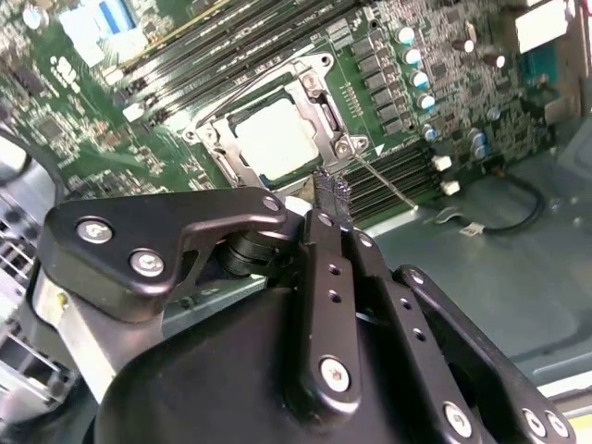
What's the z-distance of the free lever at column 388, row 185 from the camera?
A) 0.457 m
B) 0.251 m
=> B
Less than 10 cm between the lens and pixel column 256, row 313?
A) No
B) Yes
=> B
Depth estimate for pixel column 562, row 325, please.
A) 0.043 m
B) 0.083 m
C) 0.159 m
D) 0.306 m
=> C
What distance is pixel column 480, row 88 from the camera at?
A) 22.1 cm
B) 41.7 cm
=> A
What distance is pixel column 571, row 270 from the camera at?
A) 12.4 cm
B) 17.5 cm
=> B
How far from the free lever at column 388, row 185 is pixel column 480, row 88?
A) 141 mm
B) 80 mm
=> B
